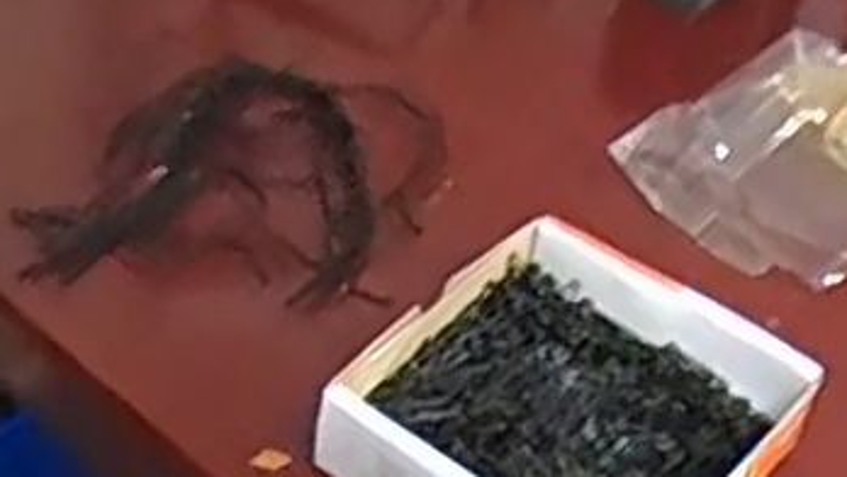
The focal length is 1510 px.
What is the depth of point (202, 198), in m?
0.514
